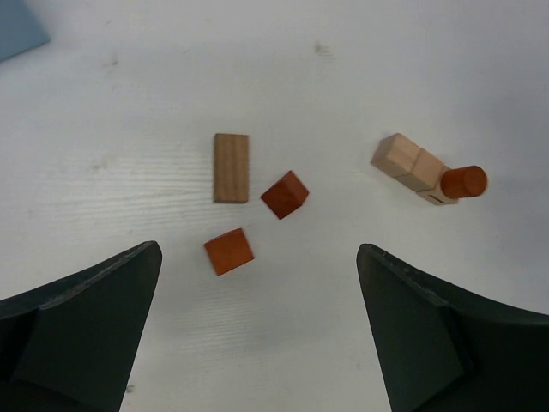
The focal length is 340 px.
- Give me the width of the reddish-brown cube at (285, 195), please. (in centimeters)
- 3.9 centimeters
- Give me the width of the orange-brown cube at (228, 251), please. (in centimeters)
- 3.5 centimeters
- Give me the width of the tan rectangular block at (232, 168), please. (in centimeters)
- 3.0 centimeters
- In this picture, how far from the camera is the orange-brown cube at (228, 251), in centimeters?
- 28.4 centimeters
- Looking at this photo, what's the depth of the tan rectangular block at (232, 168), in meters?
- 0.291 meters
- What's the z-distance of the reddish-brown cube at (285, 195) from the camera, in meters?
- 0.302 meters
